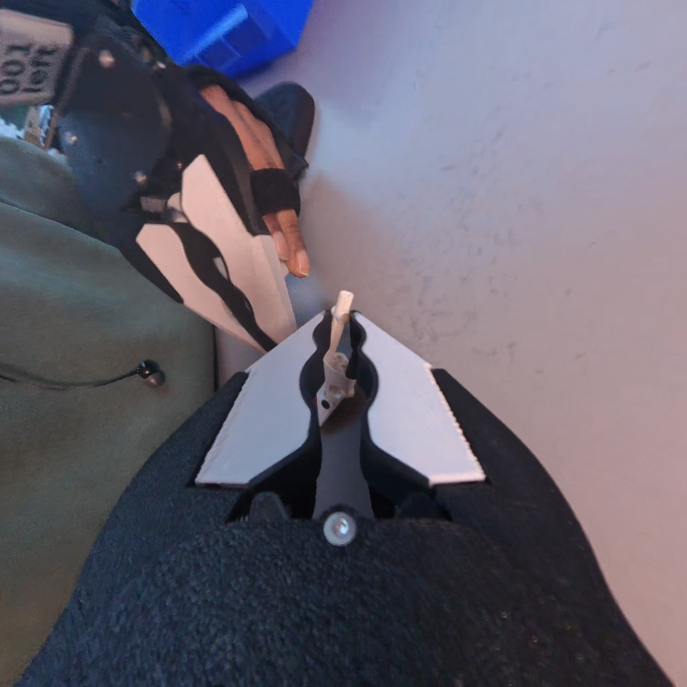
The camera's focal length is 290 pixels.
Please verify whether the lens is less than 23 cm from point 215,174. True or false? True.
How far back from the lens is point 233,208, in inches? Roughly 5.1 in.
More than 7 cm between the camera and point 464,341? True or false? True.
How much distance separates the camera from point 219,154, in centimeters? Roughly 12.3 cm.
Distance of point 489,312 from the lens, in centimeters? Roughly 13.4 cm.
